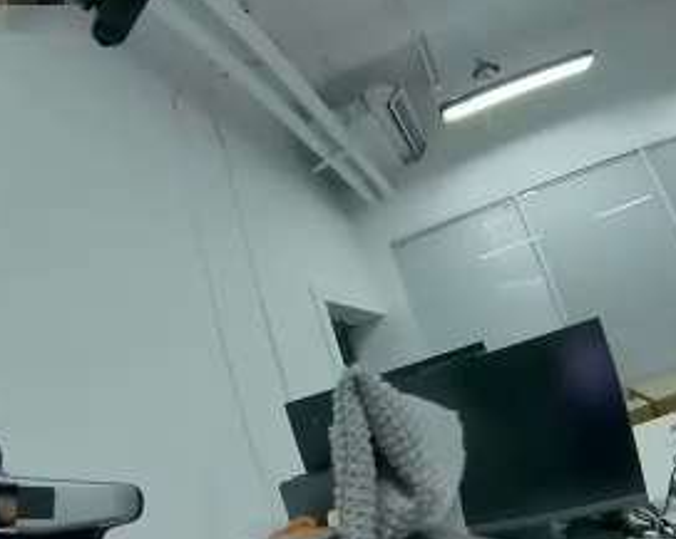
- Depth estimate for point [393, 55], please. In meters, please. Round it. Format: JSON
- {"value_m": 2.90}
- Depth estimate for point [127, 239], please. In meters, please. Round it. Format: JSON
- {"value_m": 1.22}
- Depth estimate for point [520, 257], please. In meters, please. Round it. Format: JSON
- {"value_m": 2.93}
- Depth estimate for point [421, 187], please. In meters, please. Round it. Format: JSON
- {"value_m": 3.41}
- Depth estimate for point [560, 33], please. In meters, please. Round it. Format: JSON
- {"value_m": 2.88}
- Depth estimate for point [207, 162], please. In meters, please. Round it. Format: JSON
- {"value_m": 1.84}
